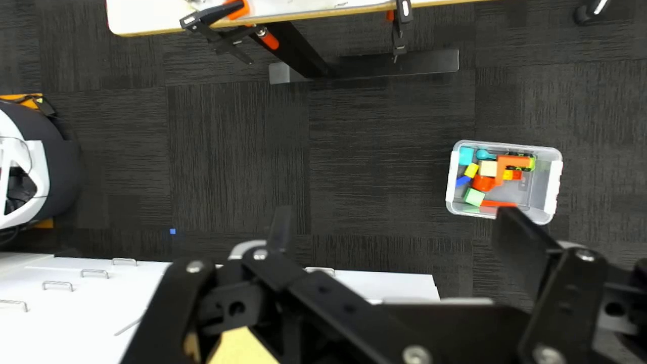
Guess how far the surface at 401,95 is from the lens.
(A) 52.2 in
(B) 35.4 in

(A)

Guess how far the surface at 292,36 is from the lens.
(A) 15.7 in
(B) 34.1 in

(B)

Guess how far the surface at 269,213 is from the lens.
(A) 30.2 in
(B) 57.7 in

(B)

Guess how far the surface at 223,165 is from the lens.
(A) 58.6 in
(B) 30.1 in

(A)

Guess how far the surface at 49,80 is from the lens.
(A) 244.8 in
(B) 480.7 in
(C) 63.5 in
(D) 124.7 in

(C)

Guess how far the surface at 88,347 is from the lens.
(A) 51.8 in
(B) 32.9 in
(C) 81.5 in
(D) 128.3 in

(B)

